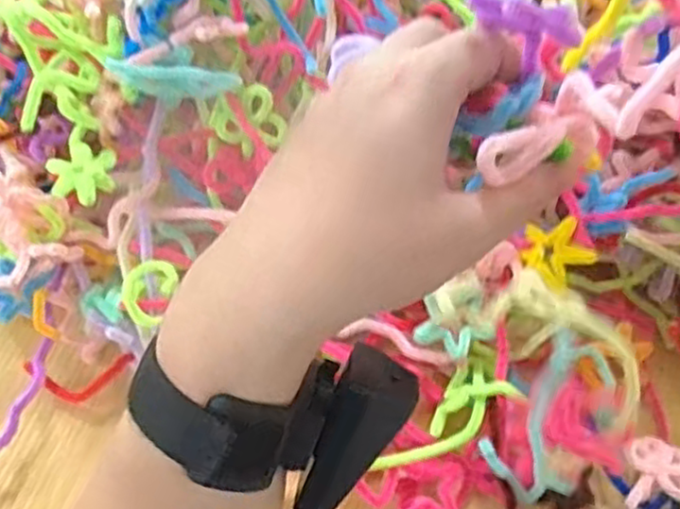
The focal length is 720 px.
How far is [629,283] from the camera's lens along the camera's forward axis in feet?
1.593

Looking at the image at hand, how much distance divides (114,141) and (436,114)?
29.6cm

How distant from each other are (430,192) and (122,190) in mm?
272

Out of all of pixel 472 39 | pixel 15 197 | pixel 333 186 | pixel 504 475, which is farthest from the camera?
pixel 15 197

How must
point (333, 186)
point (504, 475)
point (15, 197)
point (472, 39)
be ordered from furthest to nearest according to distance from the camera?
point (15, 197)
point (504, 475)
point (472, 39)
point (333, 186)

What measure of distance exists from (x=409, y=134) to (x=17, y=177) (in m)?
0.311

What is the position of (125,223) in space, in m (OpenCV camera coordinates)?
(-0.133, -0.019, 0.454)

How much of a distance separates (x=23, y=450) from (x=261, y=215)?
299mm

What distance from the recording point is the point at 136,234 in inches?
17.91

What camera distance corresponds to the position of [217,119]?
1.527ft

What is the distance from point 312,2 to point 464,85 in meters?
0.271

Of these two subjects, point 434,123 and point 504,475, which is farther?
point 504,475

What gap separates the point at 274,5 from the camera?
46.6cm

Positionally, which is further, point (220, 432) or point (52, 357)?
point (52, 357)

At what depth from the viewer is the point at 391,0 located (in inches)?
19.53

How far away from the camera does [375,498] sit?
0.415 metres

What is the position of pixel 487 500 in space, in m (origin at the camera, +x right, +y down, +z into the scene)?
(0.089, 0.148, 0.423)

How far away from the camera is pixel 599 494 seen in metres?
0.416

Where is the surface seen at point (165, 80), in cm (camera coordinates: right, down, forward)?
(-10.6, -10.5, 44.6)

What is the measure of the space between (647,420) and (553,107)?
26.4 centimetres

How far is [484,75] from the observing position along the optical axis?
0.852 ft

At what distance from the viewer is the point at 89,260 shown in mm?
485

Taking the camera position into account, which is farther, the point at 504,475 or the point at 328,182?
the point at 504,475
